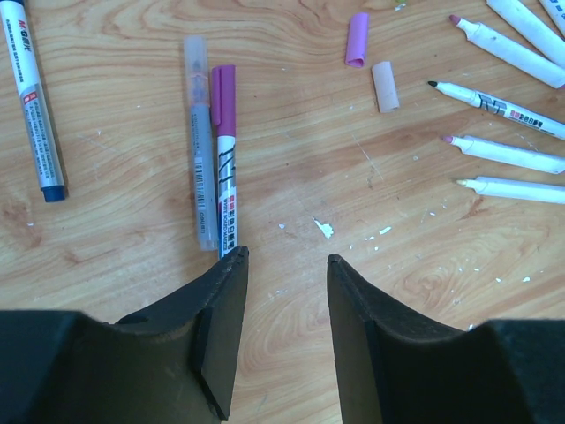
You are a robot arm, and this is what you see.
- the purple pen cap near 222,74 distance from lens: 19cm
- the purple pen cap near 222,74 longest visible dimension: 4cm
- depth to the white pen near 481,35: 24cm
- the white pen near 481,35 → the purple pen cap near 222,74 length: 18cm
